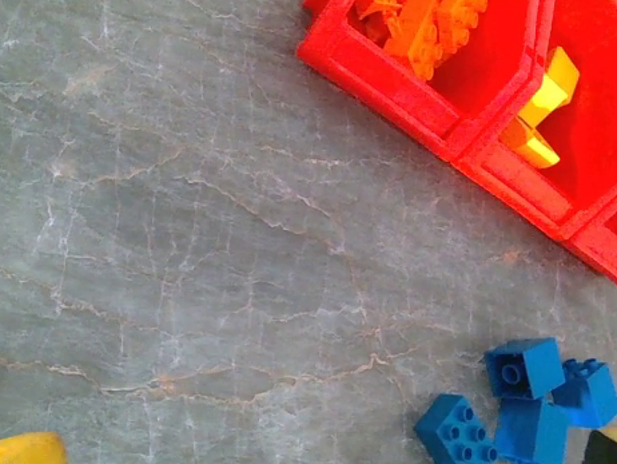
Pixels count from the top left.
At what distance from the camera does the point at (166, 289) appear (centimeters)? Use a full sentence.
The point at (166, 289) lies at roughly 24.7 centimeters from the camera.
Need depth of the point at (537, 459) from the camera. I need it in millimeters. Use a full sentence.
Along the camera's viewing axis, the point at (537, 459) is 319 millimeters out.
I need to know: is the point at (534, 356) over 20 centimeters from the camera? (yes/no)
yes
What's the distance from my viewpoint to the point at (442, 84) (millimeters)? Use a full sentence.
From the viewpoint of this photo, the point at (442, 84) is 361 millimeters away.
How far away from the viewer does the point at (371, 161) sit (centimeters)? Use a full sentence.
Seen from the camera, the point at (371, 161) lies at a depth of 33.4 centimeters.
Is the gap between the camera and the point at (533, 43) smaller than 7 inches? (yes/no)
no
